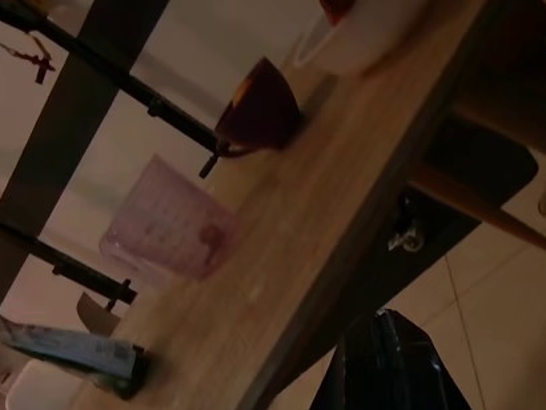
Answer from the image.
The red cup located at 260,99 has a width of 7 cm.
